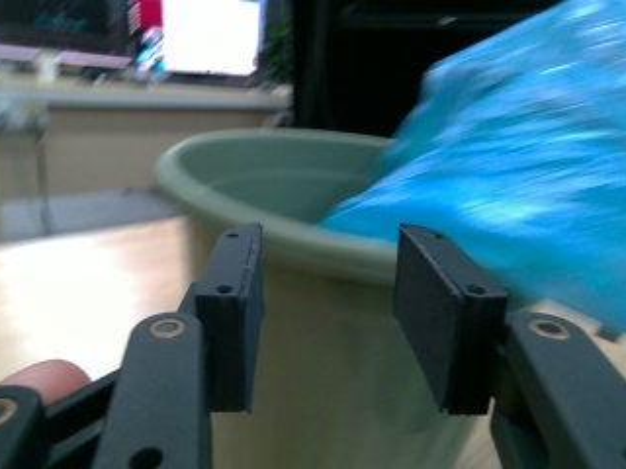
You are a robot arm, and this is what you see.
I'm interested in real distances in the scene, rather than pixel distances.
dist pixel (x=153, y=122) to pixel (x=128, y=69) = 0.455 m
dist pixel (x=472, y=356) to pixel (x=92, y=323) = 0.402 m
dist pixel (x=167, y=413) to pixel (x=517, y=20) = 1.376 m
